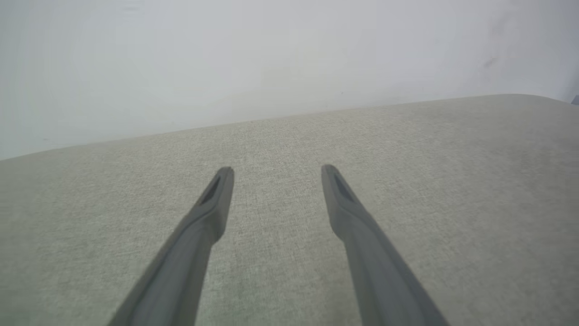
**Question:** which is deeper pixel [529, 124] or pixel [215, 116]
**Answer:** Pixel [215, 116]

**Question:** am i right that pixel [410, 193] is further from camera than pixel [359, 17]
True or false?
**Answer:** False

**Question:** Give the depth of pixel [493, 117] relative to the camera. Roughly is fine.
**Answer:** 32 centimetres

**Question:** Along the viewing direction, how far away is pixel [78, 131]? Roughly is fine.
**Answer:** 47 centimetres

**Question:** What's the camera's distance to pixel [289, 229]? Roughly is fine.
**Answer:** 16 centimetres

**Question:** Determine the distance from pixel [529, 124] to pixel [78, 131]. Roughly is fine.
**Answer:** 82 centimetres

